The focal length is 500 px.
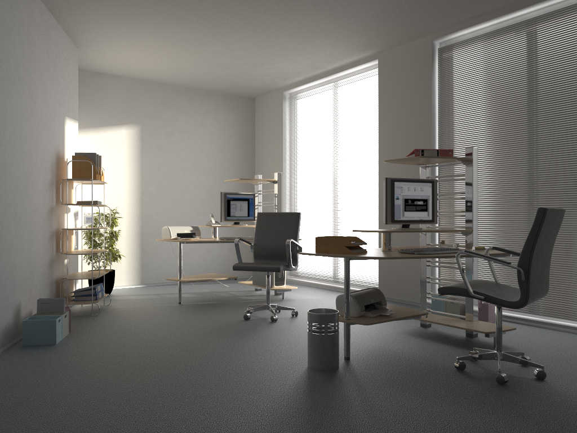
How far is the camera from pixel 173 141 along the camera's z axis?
296 inches

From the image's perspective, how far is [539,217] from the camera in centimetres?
285

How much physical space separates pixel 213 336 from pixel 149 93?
4415 mm

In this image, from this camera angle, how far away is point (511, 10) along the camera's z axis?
4.73 metres

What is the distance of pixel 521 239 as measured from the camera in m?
4.73

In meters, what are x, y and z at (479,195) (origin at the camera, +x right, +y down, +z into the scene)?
(1.94, -0.21, 5.08)

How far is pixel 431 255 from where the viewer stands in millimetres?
3414

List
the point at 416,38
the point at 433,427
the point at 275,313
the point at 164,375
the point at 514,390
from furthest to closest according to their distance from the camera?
the point at 416,38 > the point at 275,313 > the point at 164,375 > the point at 514,390 > the point at 433,427

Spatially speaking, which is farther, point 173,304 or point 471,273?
point 173,304

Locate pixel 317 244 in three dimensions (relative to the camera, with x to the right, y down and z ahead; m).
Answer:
(0.21, 0.21, 3.64)

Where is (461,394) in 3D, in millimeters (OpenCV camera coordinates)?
(962, 994, 2784)

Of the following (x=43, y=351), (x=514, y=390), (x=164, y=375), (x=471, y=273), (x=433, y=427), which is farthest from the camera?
(x=471, y=273)

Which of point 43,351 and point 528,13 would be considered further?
point 528,13

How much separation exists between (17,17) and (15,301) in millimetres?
2287

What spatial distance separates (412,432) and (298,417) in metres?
0.55

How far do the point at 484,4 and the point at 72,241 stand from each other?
4.82m

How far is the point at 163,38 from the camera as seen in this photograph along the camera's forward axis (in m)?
5.59

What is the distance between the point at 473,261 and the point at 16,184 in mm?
3749

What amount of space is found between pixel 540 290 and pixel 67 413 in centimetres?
277

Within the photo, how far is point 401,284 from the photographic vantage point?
19.1 ft

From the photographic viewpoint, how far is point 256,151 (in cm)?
833

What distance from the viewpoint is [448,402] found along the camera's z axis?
2.67 metres

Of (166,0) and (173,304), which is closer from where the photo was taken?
(166,0)
